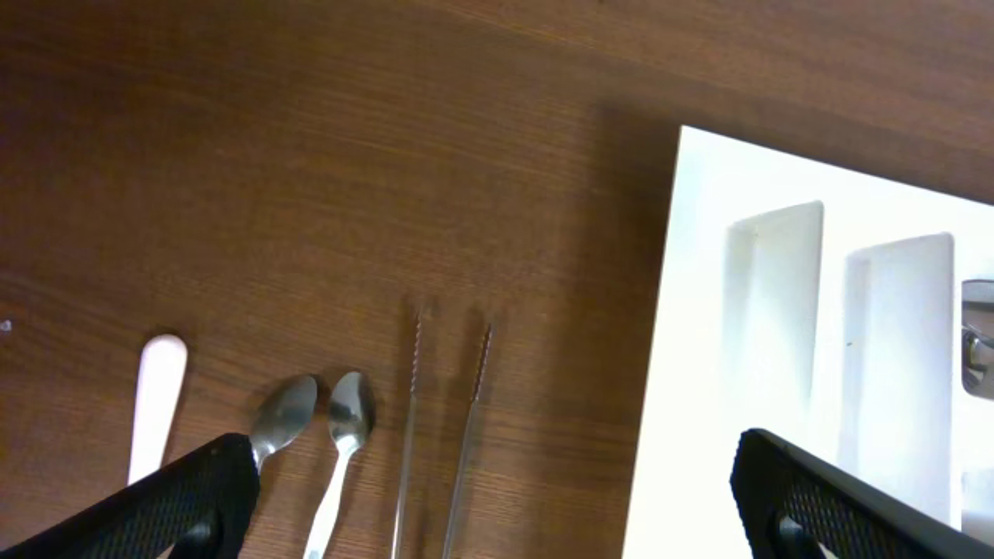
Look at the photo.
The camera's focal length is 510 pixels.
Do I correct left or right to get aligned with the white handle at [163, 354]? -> For the white handle at [163, 354], it's left.
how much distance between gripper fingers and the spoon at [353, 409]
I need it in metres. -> It measures 0.201 m.
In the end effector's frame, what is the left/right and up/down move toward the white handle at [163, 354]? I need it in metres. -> Move the gripper 0.181 m to the left and 0.083 m down.
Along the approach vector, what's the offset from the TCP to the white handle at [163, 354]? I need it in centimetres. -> 15.4 cm from the fingertips.
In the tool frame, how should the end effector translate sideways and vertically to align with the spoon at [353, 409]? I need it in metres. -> To line the gripper up with the spoon at [353, 409] in its own frame, it should move 0.079 m to the left and 0.113 m down.
